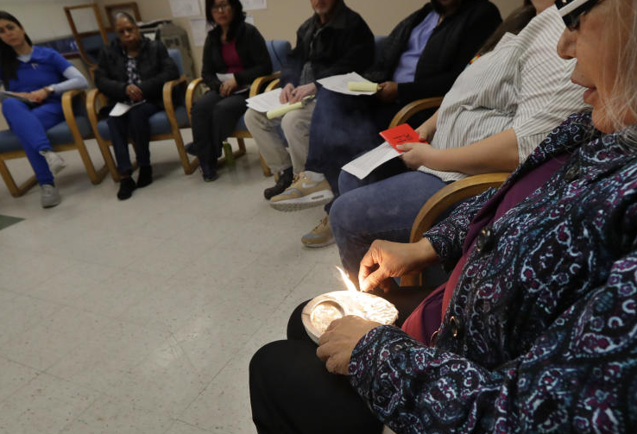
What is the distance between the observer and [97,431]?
140 centimetres

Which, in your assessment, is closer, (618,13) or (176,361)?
(618,13)

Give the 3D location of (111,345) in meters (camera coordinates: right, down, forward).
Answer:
(-0.86, 0.54, 1.77)

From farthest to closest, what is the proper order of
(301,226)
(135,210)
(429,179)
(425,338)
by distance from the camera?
1. (135,210)
2. (301,226)
3. (429,179)
4. (425,338)

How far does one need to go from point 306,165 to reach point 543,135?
1311mm

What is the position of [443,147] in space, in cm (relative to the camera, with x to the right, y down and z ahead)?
(47, -26, 145)

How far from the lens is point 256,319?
1.78 m

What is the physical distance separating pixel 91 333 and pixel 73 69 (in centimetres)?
272

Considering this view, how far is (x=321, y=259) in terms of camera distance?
2.15 m

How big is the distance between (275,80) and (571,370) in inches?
127

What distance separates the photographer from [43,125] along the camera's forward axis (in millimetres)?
3356

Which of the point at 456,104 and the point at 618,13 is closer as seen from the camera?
the point at 618,13

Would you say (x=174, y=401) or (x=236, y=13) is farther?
(x=236, y=13)

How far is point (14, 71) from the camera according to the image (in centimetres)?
344

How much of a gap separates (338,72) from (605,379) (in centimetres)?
252

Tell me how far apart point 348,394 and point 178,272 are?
172cm

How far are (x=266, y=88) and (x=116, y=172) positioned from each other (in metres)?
1.48

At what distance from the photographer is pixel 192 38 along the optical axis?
526cm

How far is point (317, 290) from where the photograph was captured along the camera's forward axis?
1912mm

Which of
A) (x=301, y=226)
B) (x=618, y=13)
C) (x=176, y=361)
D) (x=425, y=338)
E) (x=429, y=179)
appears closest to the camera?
(x=618, y=13)

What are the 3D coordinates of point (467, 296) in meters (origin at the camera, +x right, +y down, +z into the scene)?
(0.23, 0.12, 0.60)

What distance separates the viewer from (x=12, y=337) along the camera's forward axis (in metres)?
1.92

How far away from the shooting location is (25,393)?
63.3 inches
